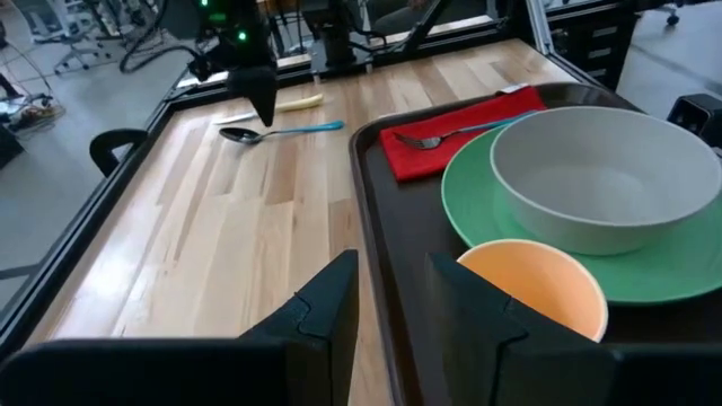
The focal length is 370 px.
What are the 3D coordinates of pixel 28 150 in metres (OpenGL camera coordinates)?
(-2.742, 0.453, -2.962)

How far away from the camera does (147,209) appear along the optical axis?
0.516 metres

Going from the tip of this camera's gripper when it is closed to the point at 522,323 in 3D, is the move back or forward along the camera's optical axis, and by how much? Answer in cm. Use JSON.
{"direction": "back", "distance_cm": 4.5}

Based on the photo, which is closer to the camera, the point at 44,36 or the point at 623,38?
the point at 623,38

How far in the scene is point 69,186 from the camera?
94.60 inches

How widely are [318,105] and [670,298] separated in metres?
0.567

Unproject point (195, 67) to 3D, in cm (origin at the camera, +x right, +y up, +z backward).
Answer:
(-22.5, 18.6, -48.7)

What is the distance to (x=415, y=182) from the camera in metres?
0.451

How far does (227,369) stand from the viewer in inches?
1.37

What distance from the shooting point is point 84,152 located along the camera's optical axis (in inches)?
107.95

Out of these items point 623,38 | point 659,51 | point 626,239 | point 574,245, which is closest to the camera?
point 626,239

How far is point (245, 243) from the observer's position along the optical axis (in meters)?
0.427

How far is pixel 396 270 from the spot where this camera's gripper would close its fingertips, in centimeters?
25.1

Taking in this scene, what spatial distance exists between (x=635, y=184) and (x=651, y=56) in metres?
2.559

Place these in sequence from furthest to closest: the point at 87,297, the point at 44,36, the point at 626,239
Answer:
the point at 44,36 → the point at 87,297 → the point at 626,239

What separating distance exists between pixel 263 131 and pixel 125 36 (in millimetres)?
5232

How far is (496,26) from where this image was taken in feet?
2.458

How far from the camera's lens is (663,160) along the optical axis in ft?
1.083

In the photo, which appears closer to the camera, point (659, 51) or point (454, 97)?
point (454, 97)

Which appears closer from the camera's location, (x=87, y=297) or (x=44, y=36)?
(x=87, y=297)

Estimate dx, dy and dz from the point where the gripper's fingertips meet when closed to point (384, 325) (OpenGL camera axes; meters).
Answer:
(0.007, -0.081, -0.195)

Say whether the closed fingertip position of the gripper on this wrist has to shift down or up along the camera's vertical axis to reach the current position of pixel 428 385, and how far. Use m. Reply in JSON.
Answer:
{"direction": "down", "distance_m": 0.114}

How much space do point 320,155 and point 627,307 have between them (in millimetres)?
404

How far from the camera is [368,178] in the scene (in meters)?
0.467

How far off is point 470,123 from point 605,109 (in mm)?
175

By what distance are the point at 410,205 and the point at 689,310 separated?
0.256 metres

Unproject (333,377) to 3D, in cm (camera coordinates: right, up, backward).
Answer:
(-0.6, -3.2, -6.7)
